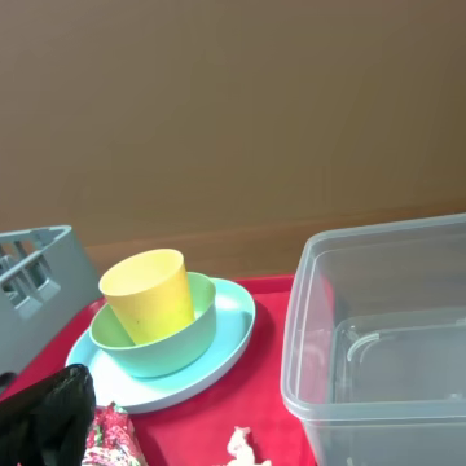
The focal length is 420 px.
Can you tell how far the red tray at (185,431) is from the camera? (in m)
0.32 m.
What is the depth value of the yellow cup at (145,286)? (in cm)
35 cm.
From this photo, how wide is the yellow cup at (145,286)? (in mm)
64 mm.
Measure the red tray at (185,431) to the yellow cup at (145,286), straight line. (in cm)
12 cm.
